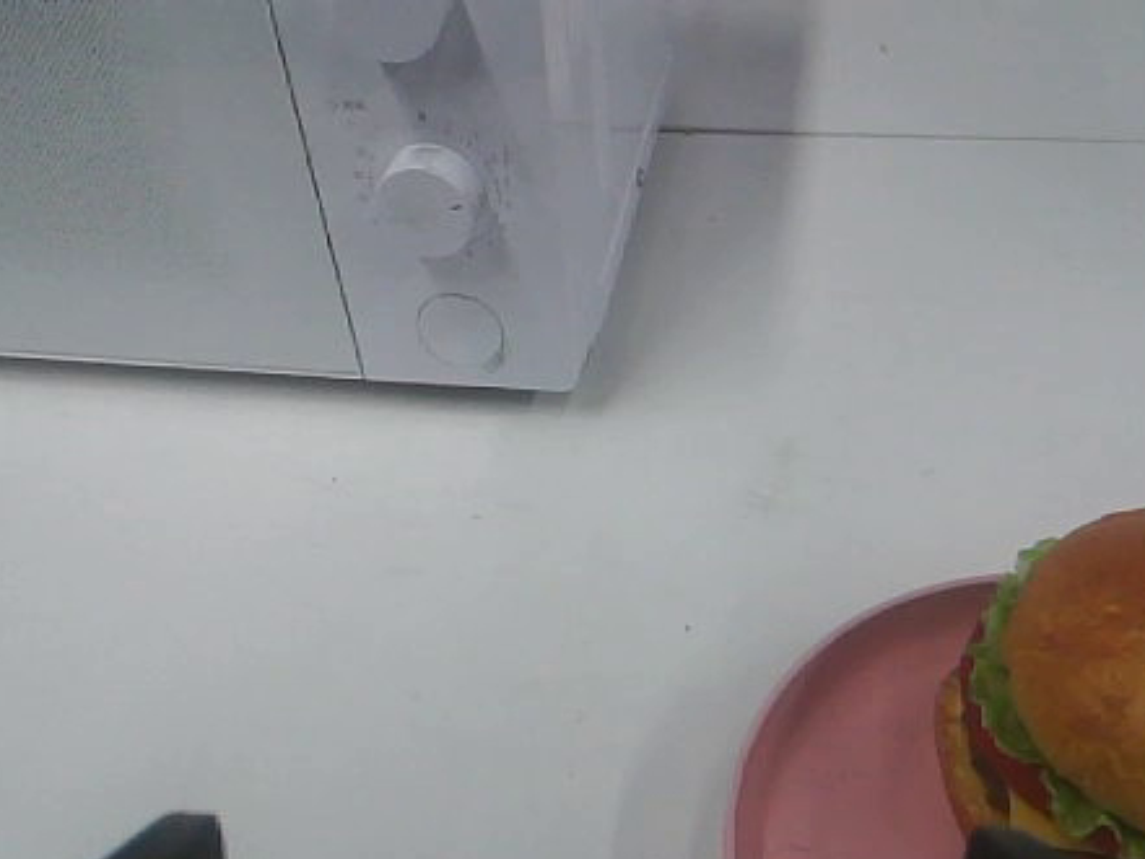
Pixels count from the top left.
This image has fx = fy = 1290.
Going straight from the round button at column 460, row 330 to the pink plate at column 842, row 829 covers 250 millimeters.
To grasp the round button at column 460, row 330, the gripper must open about 35 millimeters.
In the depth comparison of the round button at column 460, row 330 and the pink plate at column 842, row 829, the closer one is the pink plate.
